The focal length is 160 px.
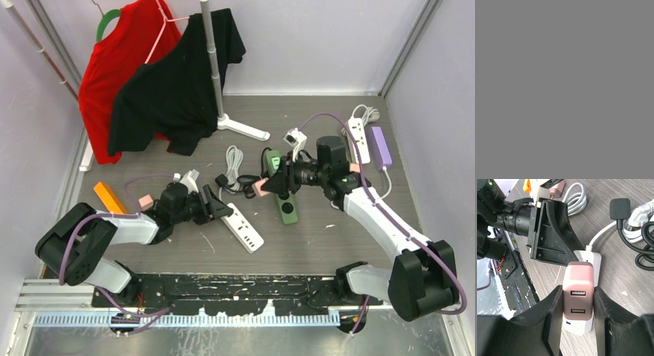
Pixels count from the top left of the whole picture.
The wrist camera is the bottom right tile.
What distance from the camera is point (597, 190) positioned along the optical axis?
14.62 inches

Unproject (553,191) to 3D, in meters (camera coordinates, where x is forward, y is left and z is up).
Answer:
(0.448, 0.031, 0.211)

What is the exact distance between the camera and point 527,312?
87 millimetres

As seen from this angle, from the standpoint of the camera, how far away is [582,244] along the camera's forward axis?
1.212ft

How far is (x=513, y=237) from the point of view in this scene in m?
0.57

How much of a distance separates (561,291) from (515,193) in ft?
1.97

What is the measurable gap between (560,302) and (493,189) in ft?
0.72

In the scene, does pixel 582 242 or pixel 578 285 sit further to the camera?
pixel 582 242

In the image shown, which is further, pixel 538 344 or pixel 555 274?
pixel 555 274

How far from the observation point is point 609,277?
0.31m

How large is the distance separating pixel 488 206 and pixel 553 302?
0.23 meters

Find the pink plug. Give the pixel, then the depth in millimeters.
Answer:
[578,286], 126 millimeters

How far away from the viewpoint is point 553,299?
105 mm

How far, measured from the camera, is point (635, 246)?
0.29m

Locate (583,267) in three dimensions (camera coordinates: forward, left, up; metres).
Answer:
(0.146, -0.017, 0.000)

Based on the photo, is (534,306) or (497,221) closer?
(534,306)

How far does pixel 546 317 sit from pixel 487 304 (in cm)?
56.9

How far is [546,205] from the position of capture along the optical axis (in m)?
0.24
